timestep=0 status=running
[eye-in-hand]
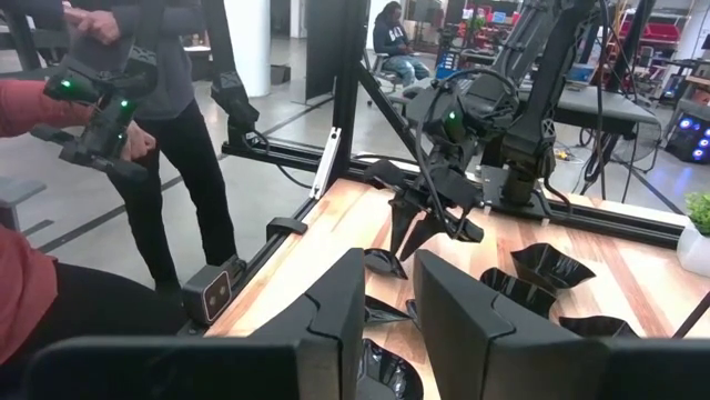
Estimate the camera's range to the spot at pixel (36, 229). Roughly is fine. 171 centimetres.
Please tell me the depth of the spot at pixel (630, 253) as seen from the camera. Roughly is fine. 63 centimetres.
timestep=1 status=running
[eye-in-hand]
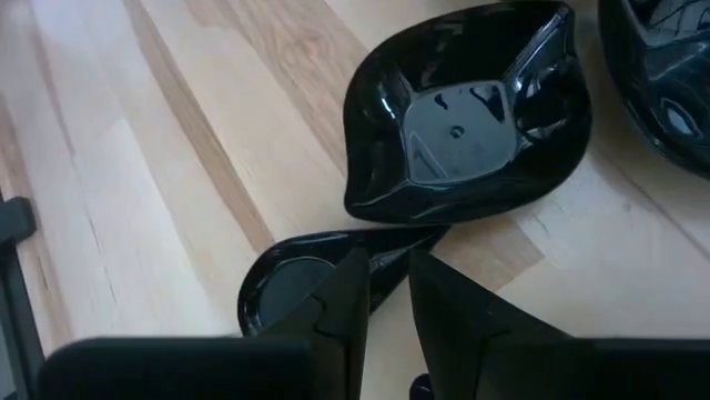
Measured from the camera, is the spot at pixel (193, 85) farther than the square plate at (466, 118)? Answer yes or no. Yes.
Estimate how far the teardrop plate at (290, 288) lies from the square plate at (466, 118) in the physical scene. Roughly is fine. 9 centimetres.
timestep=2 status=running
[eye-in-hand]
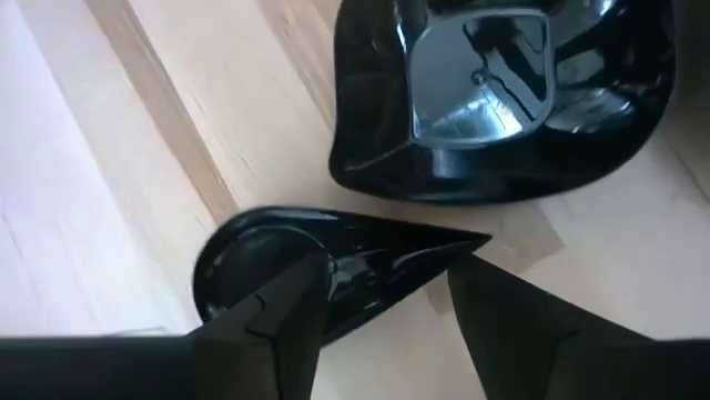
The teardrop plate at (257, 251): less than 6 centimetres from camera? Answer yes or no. No.
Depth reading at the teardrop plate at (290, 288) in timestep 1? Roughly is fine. 13 centimetres.
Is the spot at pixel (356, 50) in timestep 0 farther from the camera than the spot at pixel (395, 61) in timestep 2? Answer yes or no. Yes.
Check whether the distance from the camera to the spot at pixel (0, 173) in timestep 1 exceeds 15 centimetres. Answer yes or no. Yes.
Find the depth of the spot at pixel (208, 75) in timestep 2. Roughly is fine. 14 centimetres.
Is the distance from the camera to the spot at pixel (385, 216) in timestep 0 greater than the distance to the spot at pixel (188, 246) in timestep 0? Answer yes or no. No.
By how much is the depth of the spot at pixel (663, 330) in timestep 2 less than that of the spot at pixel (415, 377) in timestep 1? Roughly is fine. 3 centimetres.
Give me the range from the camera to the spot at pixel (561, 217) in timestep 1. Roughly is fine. 14 centimetres.
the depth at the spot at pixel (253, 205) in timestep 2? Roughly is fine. 14 centimetres.
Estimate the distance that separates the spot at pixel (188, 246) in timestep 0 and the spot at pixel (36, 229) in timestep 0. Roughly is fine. 72 centimetres.
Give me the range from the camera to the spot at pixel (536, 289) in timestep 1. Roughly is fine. 14 centimetres.
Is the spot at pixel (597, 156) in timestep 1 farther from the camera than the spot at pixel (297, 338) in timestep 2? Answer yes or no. Yes.
